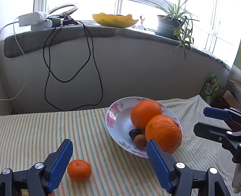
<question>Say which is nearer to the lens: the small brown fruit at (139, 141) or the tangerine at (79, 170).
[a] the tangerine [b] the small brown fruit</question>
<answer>a</answer>
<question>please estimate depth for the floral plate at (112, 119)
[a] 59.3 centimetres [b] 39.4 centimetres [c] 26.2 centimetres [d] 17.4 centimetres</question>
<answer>c</answer>
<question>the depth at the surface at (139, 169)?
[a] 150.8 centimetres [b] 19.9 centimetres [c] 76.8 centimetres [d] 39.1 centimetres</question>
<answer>b</answer>
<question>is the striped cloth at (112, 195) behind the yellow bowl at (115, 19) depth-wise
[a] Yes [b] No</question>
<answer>b</answer>
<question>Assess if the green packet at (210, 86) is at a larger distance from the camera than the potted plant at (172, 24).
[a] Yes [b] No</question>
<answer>a</answer>
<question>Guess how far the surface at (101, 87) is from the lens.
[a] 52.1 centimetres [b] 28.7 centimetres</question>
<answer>a</answer>
